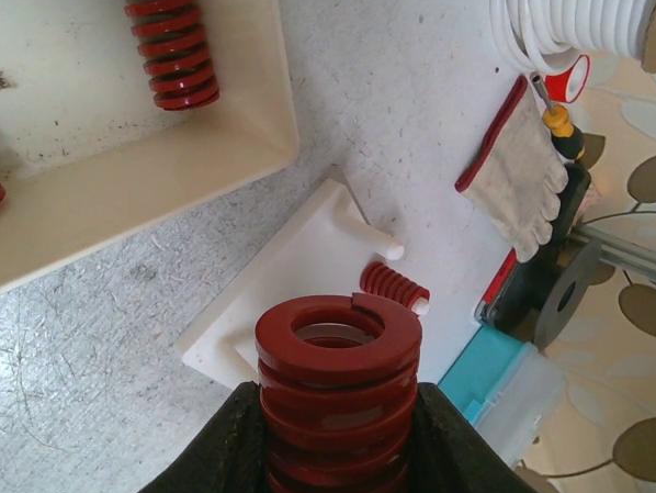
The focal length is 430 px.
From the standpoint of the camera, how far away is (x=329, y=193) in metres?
0.300

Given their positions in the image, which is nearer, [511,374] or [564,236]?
[511,374]

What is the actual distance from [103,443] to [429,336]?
1.245ft

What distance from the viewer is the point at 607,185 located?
26.33 inches

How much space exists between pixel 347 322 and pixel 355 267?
0.830 ft

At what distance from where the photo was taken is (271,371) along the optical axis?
78mm

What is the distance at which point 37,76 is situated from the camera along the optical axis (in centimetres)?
17.5

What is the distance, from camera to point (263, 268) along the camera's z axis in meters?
0.287

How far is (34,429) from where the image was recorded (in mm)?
240

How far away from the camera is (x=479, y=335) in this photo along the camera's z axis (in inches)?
25.07

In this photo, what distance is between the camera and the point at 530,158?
489 millimetres

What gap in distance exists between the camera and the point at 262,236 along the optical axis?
0.960 ft

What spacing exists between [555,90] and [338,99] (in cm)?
29.9

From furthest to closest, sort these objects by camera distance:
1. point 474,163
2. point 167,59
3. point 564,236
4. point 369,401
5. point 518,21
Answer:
point 564,236, point 474,163, point 518,21, point 167,59, point 369,401

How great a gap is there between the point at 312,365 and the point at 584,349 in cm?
78.9

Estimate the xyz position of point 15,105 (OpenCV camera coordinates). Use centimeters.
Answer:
(-12.6, -5.6, 17.5)

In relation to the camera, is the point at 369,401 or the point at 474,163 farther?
the point at 474,163

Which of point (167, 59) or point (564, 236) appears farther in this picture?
point (564, 236)

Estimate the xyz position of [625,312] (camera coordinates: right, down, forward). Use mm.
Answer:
(513, 113, 713)

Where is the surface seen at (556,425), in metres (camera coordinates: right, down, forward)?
(0.369, 0.288, 0.667)

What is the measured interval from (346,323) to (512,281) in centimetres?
58.8

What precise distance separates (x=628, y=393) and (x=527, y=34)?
23.18 inches

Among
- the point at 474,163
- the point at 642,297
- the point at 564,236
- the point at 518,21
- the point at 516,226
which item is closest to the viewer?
the point at 518,21
